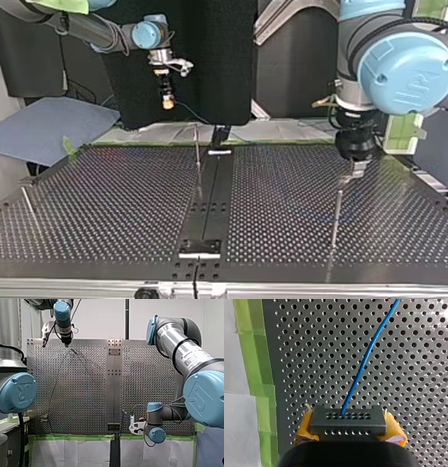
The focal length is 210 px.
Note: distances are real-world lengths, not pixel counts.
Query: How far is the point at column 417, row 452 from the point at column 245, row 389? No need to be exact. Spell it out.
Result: Thirty-seven centimetres
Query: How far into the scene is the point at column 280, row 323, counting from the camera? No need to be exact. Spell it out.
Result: Thirty-seven centimetres
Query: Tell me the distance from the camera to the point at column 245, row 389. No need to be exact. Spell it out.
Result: Forty-two centimetres
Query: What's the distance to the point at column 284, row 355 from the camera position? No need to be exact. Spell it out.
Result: Thirty-nine centimetres
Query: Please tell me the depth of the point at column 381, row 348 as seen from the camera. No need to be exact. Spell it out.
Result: Thirty-six centimetres
